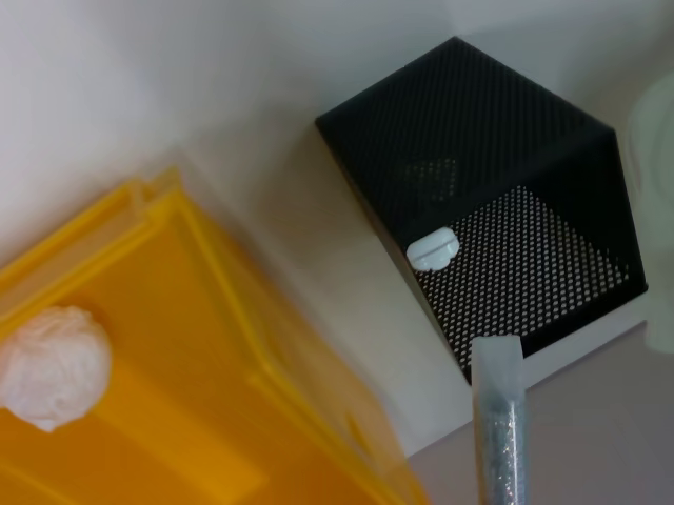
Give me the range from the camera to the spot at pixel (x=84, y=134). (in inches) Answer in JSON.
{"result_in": 10.0}
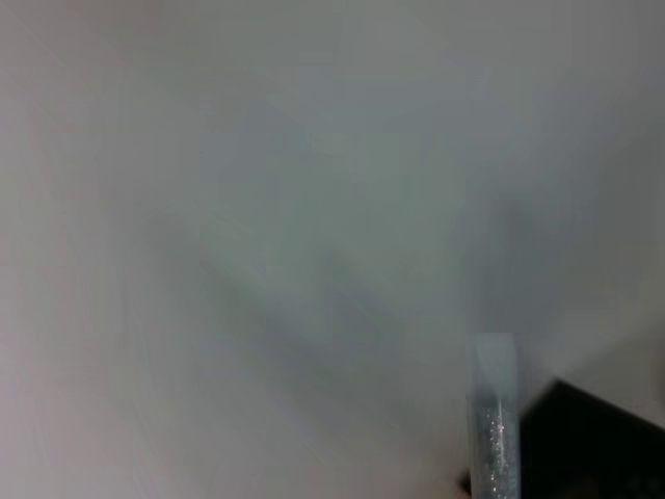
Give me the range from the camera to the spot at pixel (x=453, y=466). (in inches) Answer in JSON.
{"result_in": 11.9}
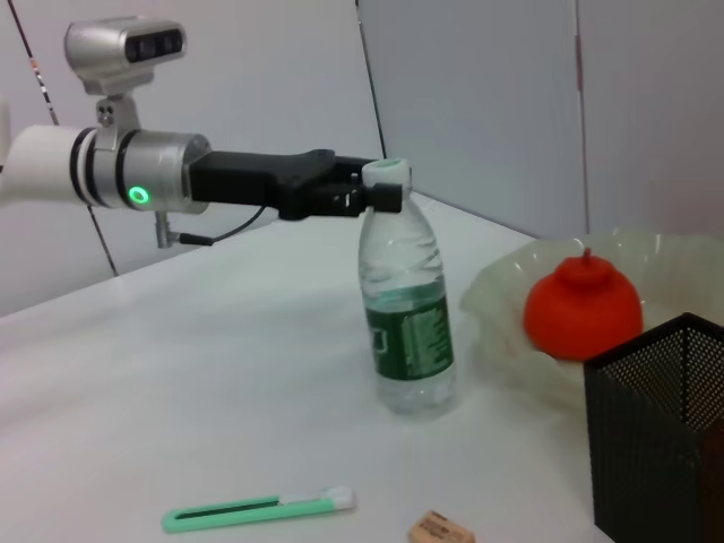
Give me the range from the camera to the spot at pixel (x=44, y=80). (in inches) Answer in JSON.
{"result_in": 30.6}
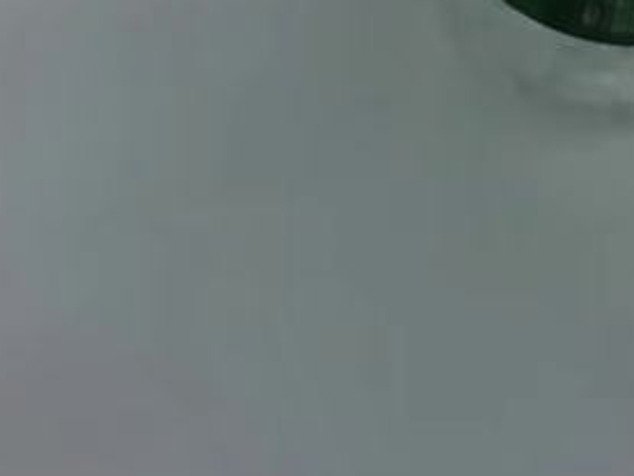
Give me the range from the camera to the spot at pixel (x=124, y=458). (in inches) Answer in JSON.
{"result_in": 8.6}
